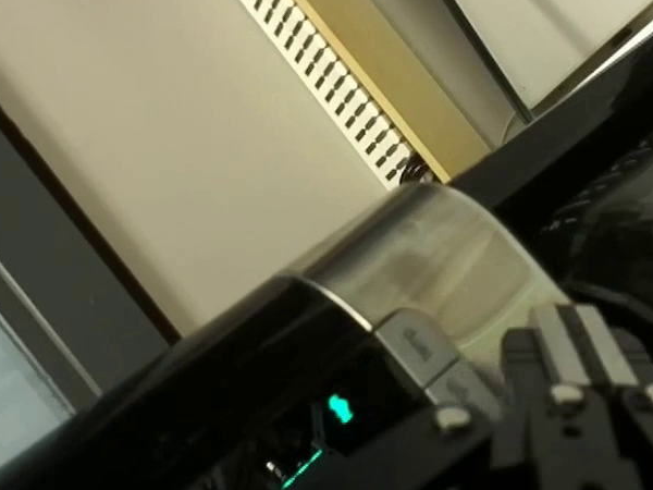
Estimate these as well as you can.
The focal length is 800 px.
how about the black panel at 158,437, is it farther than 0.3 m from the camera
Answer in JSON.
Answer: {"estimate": false}
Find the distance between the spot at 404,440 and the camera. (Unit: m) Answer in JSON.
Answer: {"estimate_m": 0.113}
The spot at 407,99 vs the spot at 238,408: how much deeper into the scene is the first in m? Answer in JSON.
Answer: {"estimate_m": 0.441}
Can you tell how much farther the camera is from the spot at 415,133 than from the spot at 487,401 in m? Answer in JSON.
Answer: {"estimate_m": 0.419}
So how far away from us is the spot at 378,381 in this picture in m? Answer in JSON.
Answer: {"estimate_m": 0.164}
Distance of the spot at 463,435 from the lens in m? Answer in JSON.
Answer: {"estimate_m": 0.115}
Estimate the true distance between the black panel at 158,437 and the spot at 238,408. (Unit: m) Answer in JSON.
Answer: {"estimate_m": 0.016}
